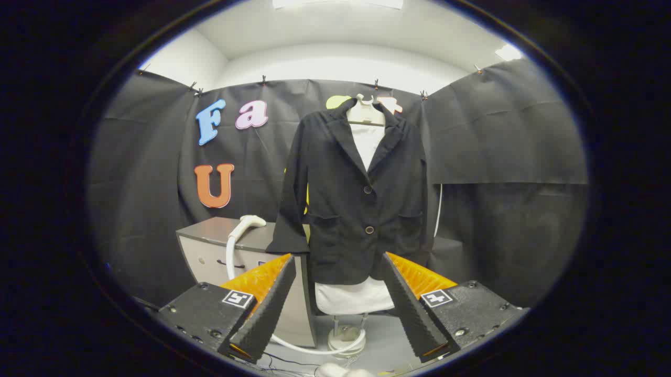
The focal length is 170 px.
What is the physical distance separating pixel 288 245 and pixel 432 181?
0.947 meters

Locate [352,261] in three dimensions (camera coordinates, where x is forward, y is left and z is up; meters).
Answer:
(0.429, -0.032, -0.223)

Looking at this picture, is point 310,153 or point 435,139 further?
point 435,139

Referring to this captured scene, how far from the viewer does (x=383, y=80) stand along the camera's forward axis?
0.977 m

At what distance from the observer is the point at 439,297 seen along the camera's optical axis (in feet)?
0.202

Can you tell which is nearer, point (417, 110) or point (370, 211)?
point (370, 211)

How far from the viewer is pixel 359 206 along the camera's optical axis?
17.88 inches

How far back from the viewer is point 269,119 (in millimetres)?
827

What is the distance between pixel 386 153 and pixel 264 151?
67.6 centimetres

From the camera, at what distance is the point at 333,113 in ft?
1.591

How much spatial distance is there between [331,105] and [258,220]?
0.830m

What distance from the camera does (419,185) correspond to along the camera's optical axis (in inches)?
19.33

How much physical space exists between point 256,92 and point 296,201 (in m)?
0.888

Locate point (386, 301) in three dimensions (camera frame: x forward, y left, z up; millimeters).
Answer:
(431, -156, -428)

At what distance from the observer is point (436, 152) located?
94.0 cm

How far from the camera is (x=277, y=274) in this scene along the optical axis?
0.343 feet

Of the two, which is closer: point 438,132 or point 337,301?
point 337,301
